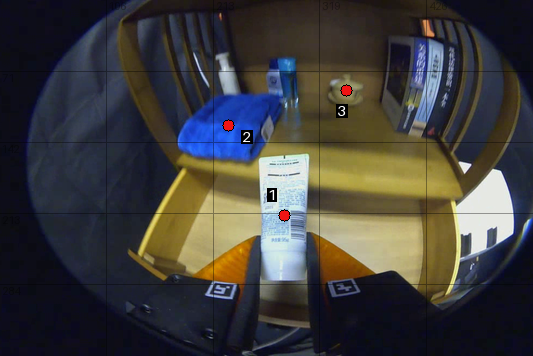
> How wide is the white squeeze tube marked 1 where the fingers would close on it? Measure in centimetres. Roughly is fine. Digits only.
4
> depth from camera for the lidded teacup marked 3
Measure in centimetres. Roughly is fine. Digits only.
36
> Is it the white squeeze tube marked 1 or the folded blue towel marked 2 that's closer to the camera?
white squeeze tube
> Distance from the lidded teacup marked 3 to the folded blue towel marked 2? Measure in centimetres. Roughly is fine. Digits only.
28
